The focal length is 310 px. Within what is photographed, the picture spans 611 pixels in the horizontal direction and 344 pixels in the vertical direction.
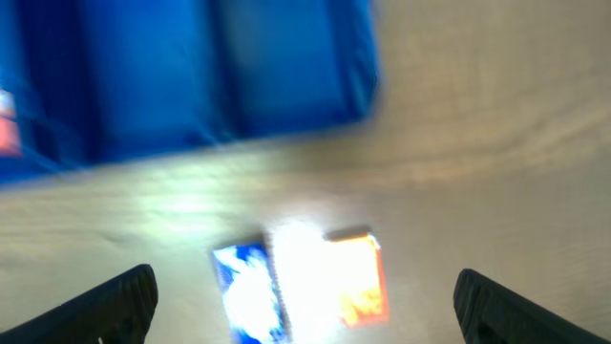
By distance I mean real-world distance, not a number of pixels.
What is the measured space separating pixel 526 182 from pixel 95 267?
373 millimetres

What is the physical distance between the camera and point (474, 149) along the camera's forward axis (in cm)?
27.2

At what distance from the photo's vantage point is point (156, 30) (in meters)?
0.241

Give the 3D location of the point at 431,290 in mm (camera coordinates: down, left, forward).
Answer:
(102, -116, 268)

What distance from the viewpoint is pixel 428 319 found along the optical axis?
0.878 ft

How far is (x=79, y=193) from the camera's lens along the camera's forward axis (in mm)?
241

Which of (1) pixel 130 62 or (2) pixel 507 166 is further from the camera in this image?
(2) pixel 507 166

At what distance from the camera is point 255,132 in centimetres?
24.7

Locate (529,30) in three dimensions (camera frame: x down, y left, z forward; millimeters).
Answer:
(-129, -208, 277)

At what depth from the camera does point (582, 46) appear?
0.925 ft

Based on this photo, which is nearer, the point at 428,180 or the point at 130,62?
the point at 130,62

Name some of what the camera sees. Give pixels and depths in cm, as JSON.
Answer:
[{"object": "glossy blue packet", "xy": [250, 292], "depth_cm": 25.1}]

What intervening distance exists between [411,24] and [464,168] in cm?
13.4

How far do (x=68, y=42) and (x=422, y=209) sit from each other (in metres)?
0.296

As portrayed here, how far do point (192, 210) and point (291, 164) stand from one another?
0.088 meters

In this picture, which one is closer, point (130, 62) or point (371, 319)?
point (130, 62)

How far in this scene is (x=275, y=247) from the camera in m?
0.256

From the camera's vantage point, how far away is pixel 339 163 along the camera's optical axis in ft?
0.855
